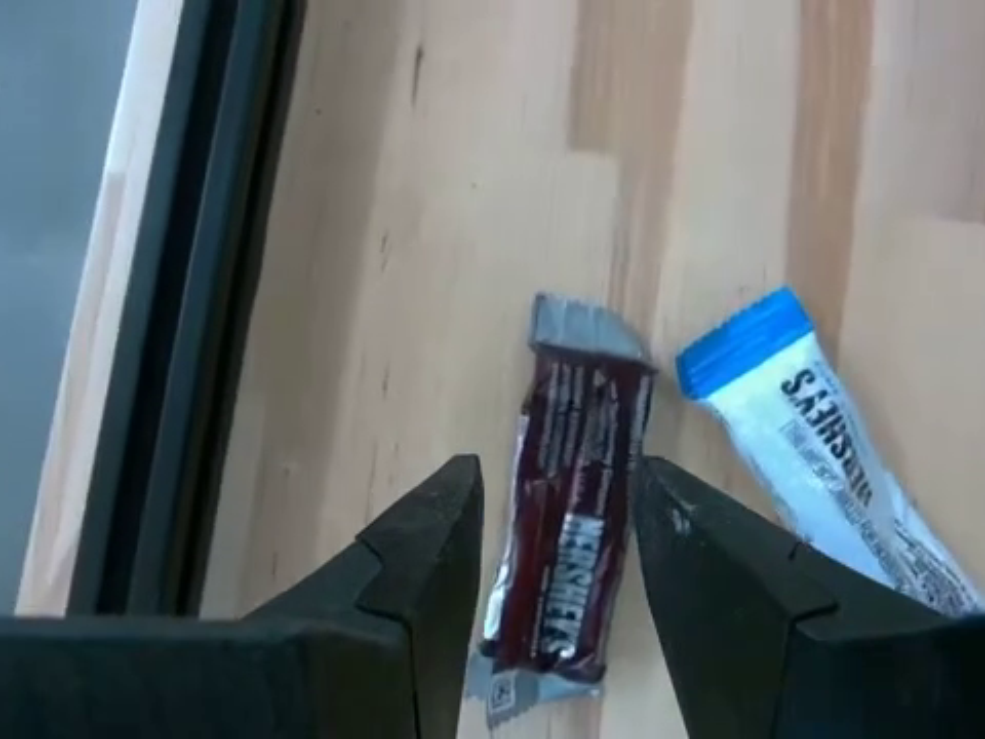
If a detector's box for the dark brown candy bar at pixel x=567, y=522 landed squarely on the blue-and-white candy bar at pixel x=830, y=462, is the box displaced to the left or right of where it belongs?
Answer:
right
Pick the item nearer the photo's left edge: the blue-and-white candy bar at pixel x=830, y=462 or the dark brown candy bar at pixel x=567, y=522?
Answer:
the dark brown candy bar
